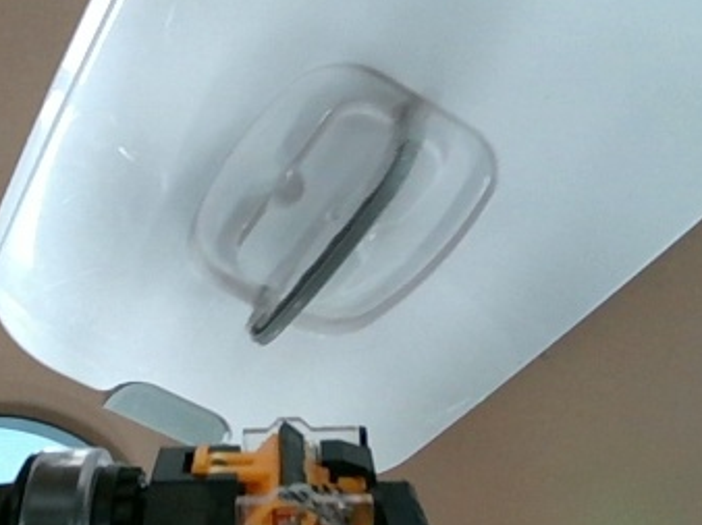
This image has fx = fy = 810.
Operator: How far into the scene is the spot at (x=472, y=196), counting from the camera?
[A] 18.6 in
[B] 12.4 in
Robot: B
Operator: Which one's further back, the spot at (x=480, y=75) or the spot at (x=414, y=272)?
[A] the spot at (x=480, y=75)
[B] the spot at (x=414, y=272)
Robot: B
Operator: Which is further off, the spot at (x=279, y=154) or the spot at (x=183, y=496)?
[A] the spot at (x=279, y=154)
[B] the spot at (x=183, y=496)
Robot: A
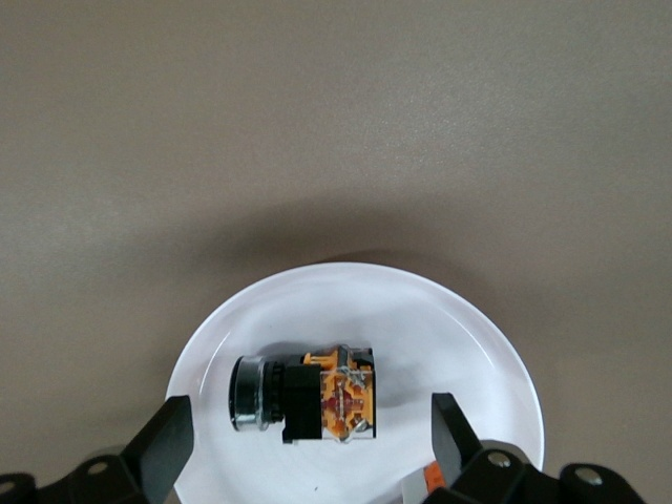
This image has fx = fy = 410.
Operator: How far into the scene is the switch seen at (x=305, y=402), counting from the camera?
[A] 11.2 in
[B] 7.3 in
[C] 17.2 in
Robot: B
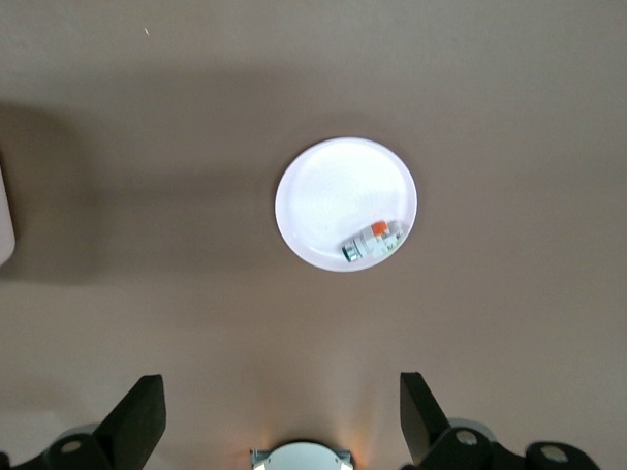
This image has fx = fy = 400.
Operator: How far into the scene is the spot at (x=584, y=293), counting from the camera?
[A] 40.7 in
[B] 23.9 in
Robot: B
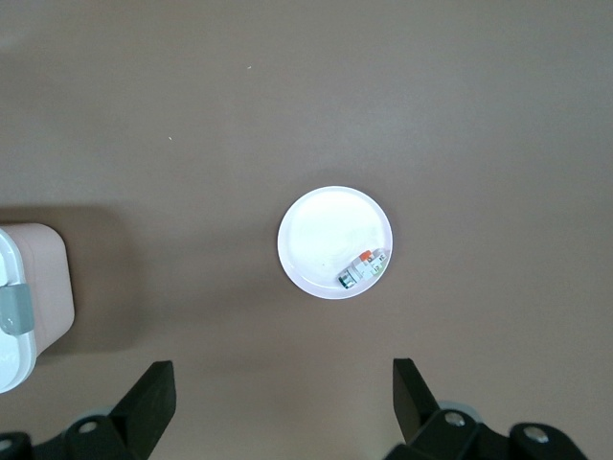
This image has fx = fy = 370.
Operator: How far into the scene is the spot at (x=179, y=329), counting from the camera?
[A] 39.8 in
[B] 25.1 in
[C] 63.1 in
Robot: B
